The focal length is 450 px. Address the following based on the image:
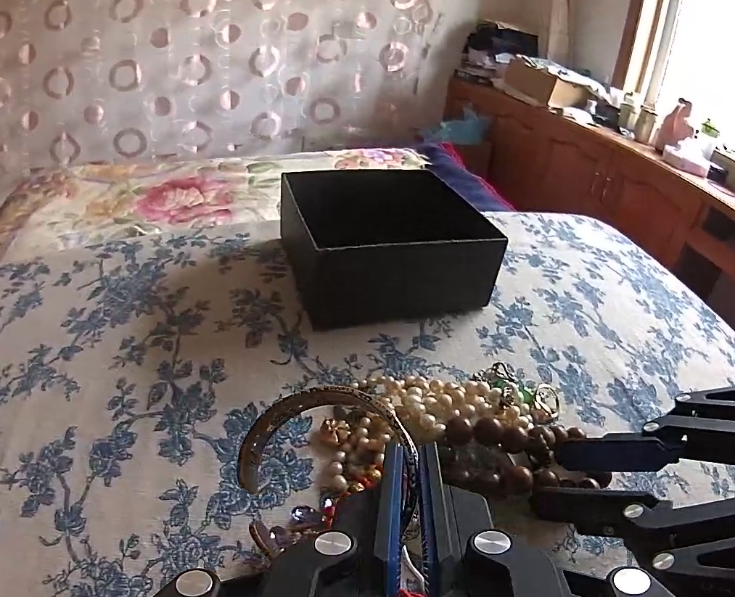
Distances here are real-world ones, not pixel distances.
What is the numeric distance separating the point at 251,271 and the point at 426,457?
0.795 ft

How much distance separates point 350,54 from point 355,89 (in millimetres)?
181

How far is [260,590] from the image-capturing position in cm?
6.4

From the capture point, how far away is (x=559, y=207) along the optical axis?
1.626 m

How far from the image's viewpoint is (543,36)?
5.963ft

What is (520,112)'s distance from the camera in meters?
1.727

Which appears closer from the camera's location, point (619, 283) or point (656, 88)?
point (619, 283)

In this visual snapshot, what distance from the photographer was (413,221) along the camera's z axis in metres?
0.375

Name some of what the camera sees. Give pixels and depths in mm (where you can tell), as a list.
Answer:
- quilt [49, 359]: 228 mm
- empty black box [390, 246]: 251 mm
- metal cuff bangle [296, 424]

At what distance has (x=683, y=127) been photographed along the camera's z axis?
1240 mm

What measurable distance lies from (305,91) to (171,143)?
2.180ft

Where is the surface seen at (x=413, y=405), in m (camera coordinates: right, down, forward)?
(0.022, 0.052, 0.210)

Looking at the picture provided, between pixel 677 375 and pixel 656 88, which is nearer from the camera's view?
pixel 677 375

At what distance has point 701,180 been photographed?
1125 millimetres

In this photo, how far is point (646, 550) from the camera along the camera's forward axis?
0.367ft

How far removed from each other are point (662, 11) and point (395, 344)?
2184 mm

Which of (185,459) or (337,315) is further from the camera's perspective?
(337,315)

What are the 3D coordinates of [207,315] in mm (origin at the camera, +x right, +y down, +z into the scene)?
(-103, 9, 276)
